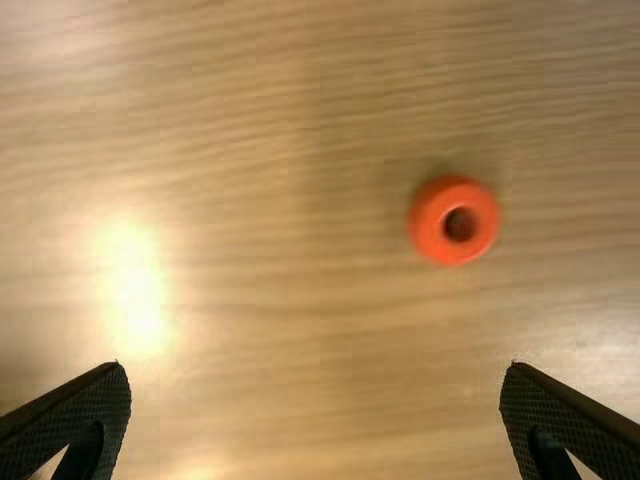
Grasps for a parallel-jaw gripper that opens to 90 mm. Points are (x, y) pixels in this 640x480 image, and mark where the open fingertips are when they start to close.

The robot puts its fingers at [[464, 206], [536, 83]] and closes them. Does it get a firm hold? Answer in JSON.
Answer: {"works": false, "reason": "finger_hits_object"}

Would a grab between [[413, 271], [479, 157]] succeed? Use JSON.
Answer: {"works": true}

